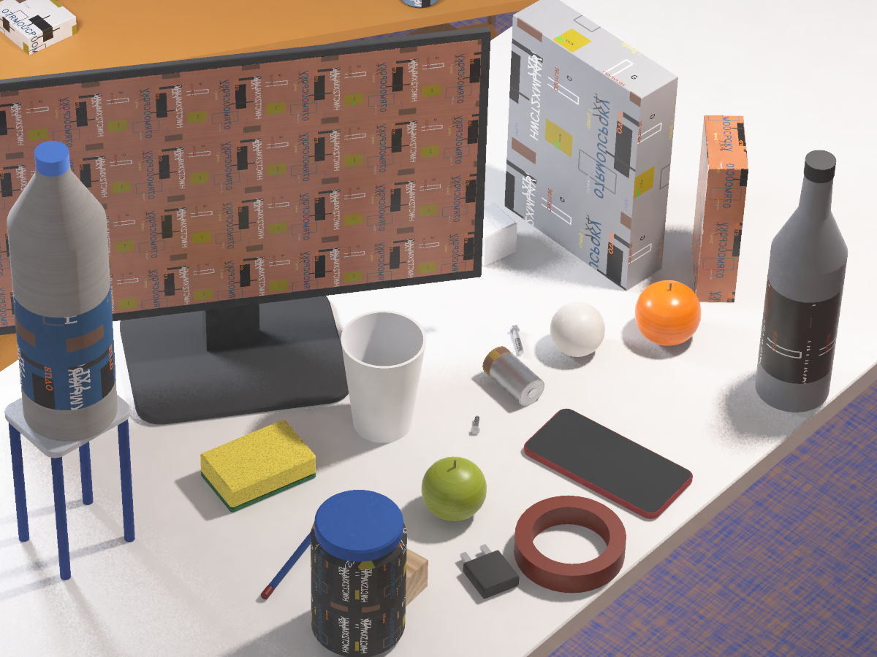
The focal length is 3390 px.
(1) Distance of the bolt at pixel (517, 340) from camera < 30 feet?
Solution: yes
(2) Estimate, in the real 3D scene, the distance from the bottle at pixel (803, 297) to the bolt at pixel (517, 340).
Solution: 1.1 feet
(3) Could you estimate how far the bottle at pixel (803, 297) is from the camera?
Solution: 10.9 feet
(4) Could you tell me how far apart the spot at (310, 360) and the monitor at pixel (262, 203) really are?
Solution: 0.7 feet
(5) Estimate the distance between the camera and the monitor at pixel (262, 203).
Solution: 11.0 feet
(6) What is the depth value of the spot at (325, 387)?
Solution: 11.3 feet
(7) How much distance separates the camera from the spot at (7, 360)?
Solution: 14.9 feet
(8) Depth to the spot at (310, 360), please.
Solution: 11.4 feet
